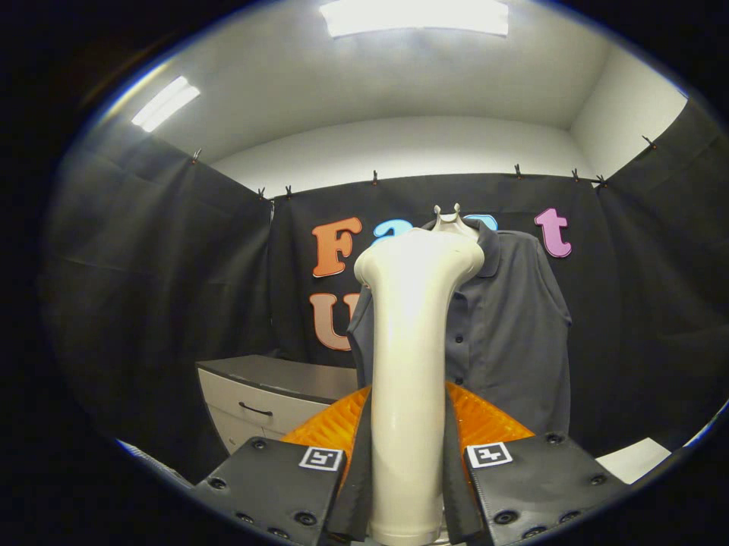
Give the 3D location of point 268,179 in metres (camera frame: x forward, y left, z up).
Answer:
(2.308, 1.041, 1.112)

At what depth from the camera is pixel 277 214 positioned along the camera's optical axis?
154.8cm

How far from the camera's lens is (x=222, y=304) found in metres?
1.087

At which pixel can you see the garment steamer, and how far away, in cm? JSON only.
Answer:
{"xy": [408, 364], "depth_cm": 10.7}

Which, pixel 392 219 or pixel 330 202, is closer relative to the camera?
pixel 392 219

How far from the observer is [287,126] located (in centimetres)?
231.1

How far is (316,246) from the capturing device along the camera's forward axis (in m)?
1.413

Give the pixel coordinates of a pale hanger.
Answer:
[448, 218]

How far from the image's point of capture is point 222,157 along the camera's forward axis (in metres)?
2.683

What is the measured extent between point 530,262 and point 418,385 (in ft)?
1.615

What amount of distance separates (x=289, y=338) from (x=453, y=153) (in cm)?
207.9

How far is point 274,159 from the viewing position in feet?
7.848

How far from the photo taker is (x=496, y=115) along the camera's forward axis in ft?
6.097

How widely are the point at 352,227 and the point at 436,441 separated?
4.407ft

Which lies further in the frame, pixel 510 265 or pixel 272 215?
pixel 272 215

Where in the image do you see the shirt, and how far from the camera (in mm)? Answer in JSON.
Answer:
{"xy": [515, 334], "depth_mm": 408}

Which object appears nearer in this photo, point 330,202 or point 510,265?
point 510,265

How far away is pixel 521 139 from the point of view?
172.5cm

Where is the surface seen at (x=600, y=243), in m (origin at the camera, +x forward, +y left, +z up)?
(0.868, -1.228, 0.209)

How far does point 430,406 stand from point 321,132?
2977mm
